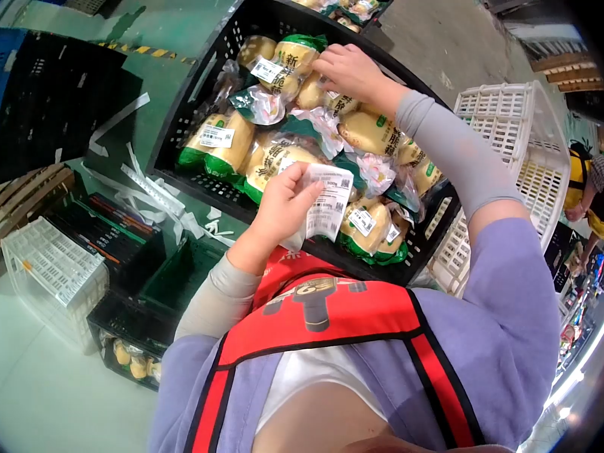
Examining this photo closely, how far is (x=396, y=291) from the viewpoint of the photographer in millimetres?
251

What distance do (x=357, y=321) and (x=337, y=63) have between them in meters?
0.368

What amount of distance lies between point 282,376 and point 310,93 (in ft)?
1.501

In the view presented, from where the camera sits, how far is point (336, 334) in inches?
8.16

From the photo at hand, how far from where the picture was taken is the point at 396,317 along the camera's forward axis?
0.693 ft

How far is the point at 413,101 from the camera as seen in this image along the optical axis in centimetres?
27.2

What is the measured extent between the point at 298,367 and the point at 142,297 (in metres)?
0.808

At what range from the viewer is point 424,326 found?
0.193 meters

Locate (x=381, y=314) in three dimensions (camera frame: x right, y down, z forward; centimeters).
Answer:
(8.4, 8.9, 21.8)

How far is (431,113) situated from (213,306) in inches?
16.30

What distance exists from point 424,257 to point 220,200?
45.9 centimetres

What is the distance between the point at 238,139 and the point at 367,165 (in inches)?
9.83

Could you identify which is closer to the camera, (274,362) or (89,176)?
(274,362)

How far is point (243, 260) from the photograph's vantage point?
299 millimetres

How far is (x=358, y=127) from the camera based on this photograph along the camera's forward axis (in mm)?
416

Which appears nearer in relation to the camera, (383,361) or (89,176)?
(383,361)

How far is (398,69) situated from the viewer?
32.0cm

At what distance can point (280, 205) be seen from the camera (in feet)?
0.981

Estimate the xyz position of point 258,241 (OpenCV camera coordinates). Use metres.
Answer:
(-0.056, 0.019, 0.299)

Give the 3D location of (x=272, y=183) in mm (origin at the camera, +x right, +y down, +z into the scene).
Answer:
(-39, -57, 302)
